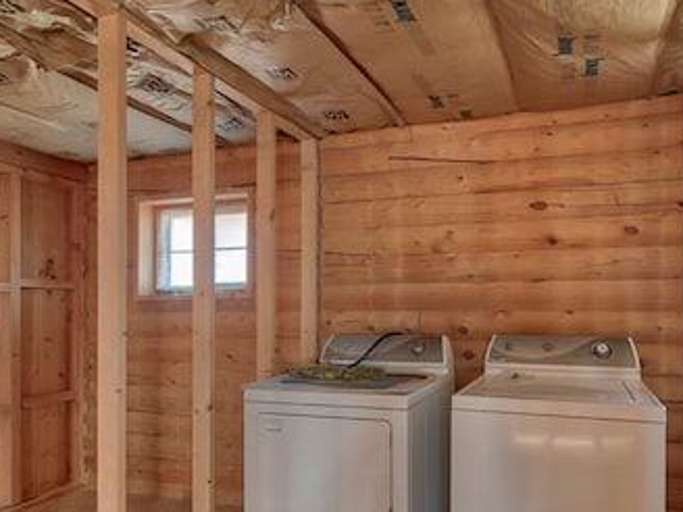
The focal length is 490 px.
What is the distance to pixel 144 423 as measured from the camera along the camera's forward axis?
3.39m

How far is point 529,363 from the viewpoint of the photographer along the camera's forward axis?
6.34 feet

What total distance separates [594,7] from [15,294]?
347 centimetres

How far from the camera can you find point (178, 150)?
3462 mm

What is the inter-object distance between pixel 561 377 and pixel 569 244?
72 centimetres

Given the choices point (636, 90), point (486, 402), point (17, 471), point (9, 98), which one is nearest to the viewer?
point (486, 402)

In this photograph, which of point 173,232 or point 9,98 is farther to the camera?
point 173,232

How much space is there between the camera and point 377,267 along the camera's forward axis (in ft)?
8.91

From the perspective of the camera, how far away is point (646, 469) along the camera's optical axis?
48.4 inches

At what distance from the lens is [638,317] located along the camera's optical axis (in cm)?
204

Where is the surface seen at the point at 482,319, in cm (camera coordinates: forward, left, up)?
(239, -73, -33)

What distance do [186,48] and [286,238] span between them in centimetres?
119

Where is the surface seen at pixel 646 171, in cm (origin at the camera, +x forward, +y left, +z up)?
(209, -144, 41)

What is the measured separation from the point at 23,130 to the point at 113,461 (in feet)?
7.18

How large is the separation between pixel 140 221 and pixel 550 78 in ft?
8.89

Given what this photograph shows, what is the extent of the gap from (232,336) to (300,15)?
75.8 inches

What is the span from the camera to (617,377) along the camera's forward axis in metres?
1.74

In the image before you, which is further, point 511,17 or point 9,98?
point 9,98

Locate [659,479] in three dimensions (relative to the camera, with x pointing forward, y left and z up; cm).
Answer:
(121, -93, -66)

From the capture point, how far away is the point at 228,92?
92.6 inches

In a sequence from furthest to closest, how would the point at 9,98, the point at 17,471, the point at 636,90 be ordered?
1. the point at 17,471
2. the point at 9,98
3. the point at 636,90

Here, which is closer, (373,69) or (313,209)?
(373,69)

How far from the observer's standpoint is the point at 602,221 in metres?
2.16
